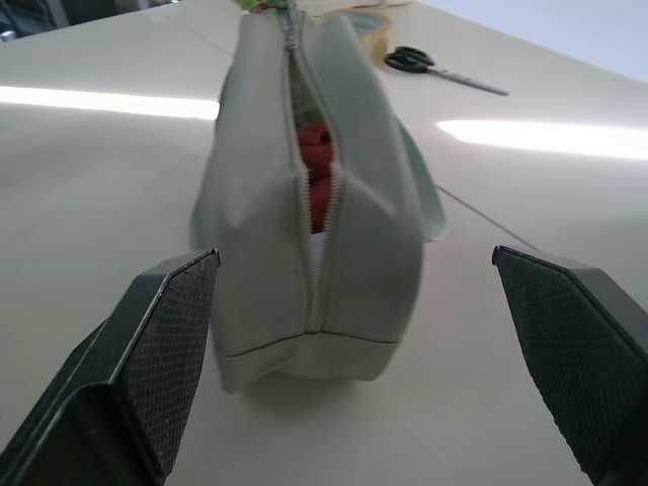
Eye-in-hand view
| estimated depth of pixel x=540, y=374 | 8.2 centimeters |
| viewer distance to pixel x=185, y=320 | 7.8 centimeters |
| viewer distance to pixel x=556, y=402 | 7.6 centimeters |
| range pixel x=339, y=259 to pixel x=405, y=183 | 3.6 centimeters |
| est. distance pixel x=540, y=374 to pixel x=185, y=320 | 7.3 centimeters |
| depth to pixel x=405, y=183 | 14.0 centimeters |
